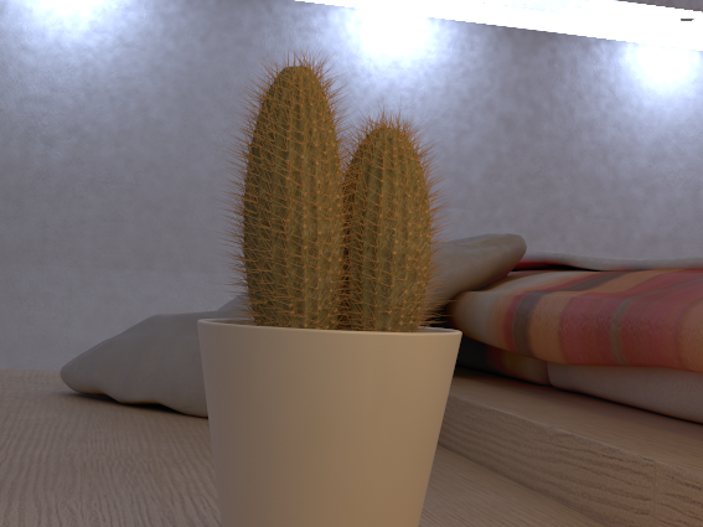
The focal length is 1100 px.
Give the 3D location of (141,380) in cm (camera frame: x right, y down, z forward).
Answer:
(-24, 14, 132)

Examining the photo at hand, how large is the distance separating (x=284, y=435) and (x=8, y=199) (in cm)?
271

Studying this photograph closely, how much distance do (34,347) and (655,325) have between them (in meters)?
2.50

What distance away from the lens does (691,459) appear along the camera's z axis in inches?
27.6

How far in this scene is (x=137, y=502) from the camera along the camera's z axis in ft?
2.54

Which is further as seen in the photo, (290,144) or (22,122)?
(22,122)

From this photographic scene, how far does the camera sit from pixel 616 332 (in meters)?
0.93

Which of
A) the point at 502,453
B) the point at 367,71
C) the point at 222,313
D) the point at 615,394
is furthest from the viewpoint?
the point at 367,71

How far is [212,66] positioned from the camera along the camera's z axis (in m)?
3.22

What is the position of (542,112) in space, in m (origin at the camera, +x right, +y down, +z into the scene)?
(0.61, -0.48, 3.46)

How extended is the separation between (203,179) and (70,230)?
40 cm

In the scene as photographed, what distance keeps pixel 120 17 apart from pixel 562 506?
2.64 meters

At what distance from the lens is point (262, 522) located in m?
0.56

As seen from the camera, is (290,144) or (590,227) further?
(590,227)

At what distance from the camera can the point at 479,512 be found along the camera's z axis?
0.78 meters

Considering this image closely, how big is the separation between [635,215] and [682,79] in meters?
0.49

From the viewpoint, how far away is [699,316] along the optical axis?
2.66 ft

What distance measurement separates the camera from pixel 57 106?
10.2 ft

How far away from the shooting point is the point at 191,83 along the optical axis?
3.21 meters

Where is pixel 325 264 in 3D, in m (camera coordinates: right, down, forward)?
(-0.01, 0.00, 0.58)

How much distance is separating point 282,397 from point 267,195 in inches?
4.2

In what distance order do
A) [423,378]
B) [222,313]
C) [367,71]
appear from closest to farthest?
[423,378] < [222,313] < [367,71]

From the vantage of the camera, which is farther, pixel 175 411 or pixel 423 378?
pixel 175 411
